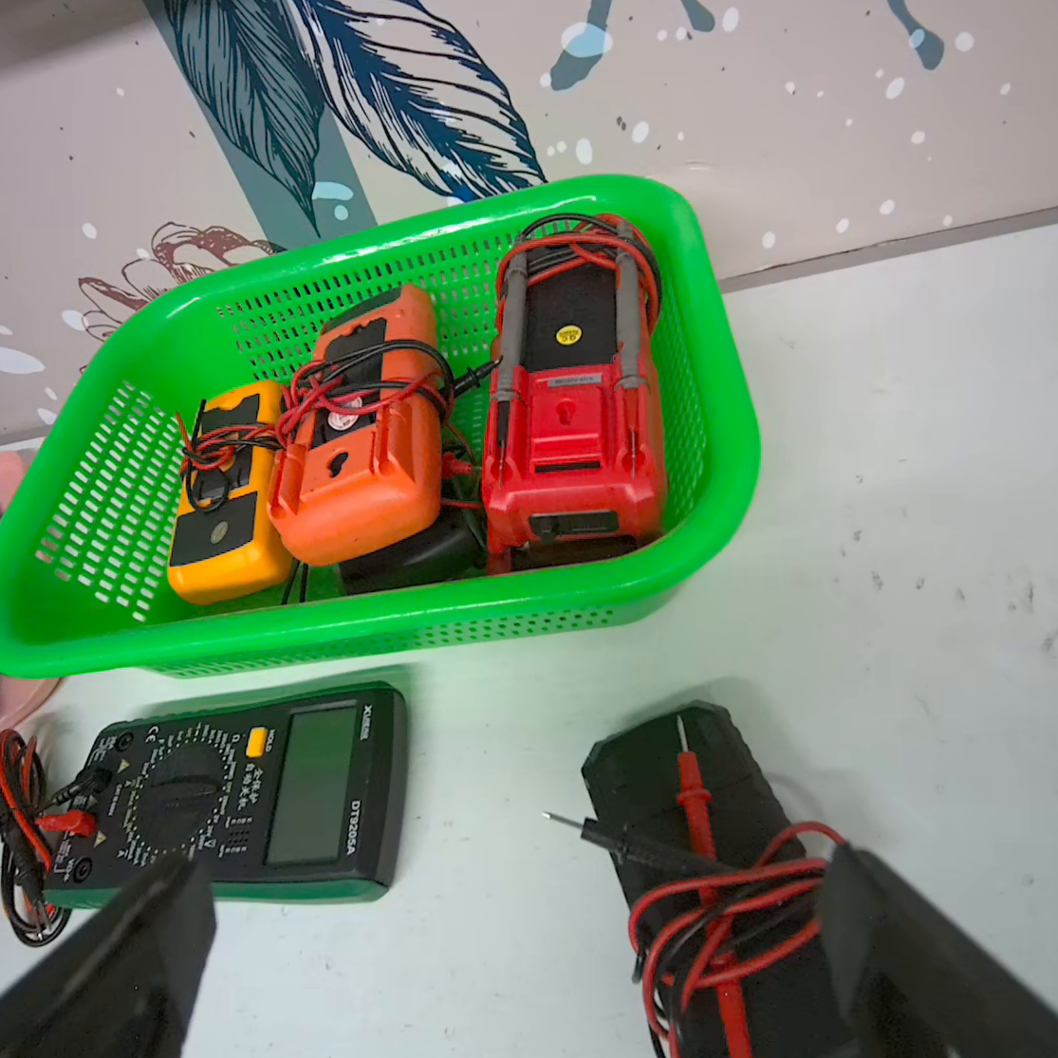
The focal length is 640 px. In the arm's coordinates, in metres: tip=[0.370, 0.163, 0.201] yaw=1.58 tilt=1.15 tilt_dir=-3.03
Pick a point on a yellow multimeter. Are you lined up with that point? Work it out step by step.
Yellow multimeter: at (232, 557)
Spot straight below the gripper: (629, 994)
Gap right in the image: about -0.198 m
Gap up in the image: about 0.190 m
Image right, in the arm's axes = (cos(yaw), sin(yaw)) = (cos(1.58), sin(1.58)) = (-0.009, 1.000)
Image up, in the arm's axes = (-sin(yaw), cos(yaw)) = (-1.000, -0.009)
Move = gap right * image right + gap up * image up = -0.198 * (-0.009, 1.000) + 0.190 * (-1.000, -0.009) = (-0.188, -0.200) m
Goal = tip + move = (0.370, 0.163) + (-0.188, -0.200) = (0.182, -0.037) m
Distance to move = sqrt((-0.188)^2 + (-0.200)^2) = 0.274 m
Lined up (within 0.02 m)? 0.274 >= 0.02, so no
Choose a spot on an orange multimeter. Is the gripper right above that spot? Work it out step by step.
Orange multimeter: at (358, 482)
Spot straight below the gripper: (629, 994)
Gap right in the image: about -0.094 m
Gap up in the image: about 0.175 m
Image right, in the arm's axes = (cos(yaw), sin(yaw)) = (cos(1.58), sin(1.58)) = (-0.009, 1.000)
Image up, in the arm's axes = (-sin(yaw), cos(yaw)) = (-1.000, -0.009)
Move = gap right * image right + gap up * image up = -0.094 * (-0.009, 1.000) + 0.175 * (-1.000, -0.009) = (-0.174, -0.096) m
Goal = tip + move = (0.370, 0.163) + (-0.174, -0.096) = (0.196, 0.067) m
Distance to move = sqrt((-0.174)^2 + (-0.096)^2) = 0.199 m
Lined up (within 0.02 m)? 0.199 >= 0.02, so no
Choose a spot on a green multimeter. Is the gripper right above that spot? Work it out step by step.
Green multimeter: at (269, 790)
Spot straight below the gripper: (629, 994)
Gap right in the image: about -0.152 m
Gap up in the image: about 0.071 m
Image right, in the arm's axes = (cos(yaw), sin(yaw)) = (cos(1.58), sin(1.58)) = (-0.009, 1.000)
Image up, in the arm's axes = (-sin(yaw), cos(yaw)) = (-1.000, -0.009)
Move = gap right * image right + gap up * image up = -0.152 * (-0.009, 1.000) + 0.071 * (-1.000, -0.009) = (-0.070, -0.153) m
Goal = tip + move = (0.370, 0.163) + (-0.070, -0.153) = (0.300, 0.010) m
Distance to move = sqrt((-0.070)^2 + (-0.153)^2) = 0.168 m
Lined up (within 0.02 m)? 0.168 >= 0.02, so no
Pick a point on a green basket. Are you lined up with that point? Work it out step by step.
Green basket: at (73, 604)
Spot straight below the gripper: (629, 994)
Gap right in the image: about -0.276 m
Gap up in the image: about 0.161 m
Image right, in the arm's axes = (cos(yaw), sin(yaw)) = (cos(1.58), sin(1.58)) = (-0.009, 1.000)
Image up, in the arm's axes = (-sin(yaw), cos(yaw)) = (-1.000, -0.009)
Move = gap right * image right + gap up * image up = -0.276 * (-0.009, 1.000) + 0.161 * (-1.000, -0.009) = (-0.159, -0.277) m
Goal = tip + move = (0.370, 0.163) + (-0.159, -0.277) = (0.211, -0.114) m
Distance to move = sqrt((-0.159)^2 + (-0.277)^2) = 0.319 m
Lined up (within 0.02 m)? 0.319 >= 0.02, so no
